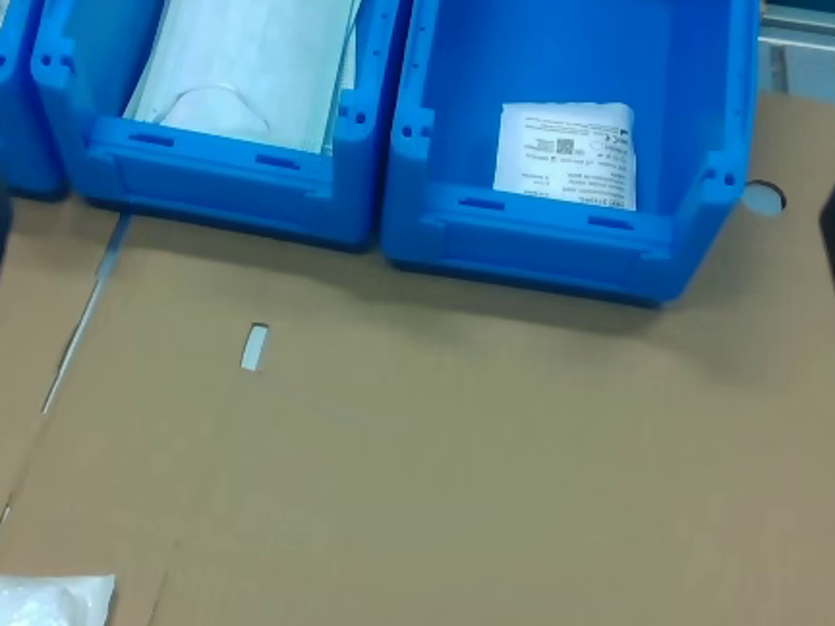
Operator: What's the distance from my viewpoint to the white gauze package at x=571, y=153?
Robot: 60.2 cm.
